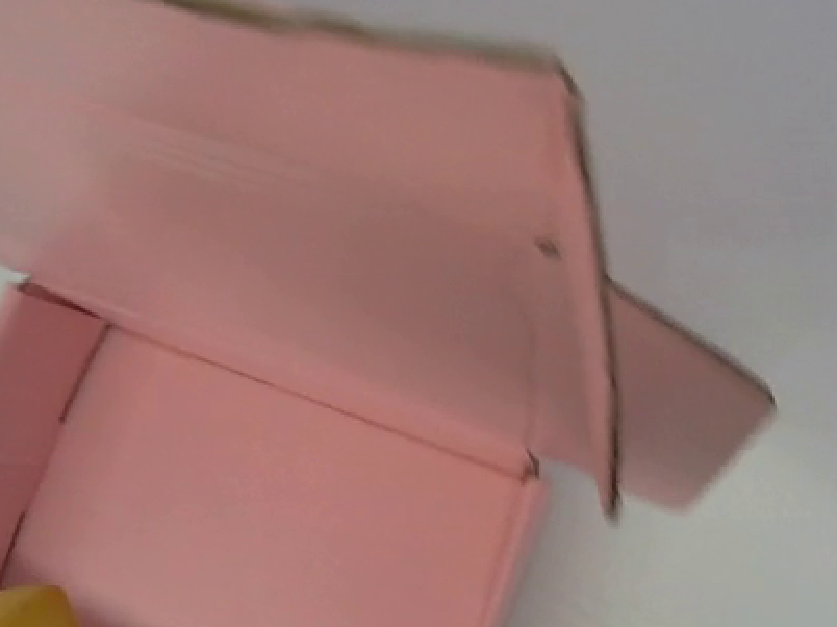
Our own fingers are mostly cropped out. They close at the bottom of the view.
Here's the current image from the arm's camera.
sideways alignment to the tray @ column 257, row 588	left by 6 cm
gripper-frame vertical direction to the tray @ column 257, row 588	down
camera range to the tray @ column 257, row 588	23 cm
